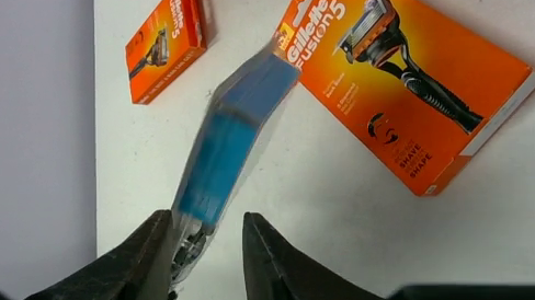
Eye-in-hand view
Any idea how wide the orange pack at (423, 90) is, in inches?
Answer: 3.8in
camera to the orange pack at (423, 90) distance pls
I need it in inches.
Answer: 10.9in
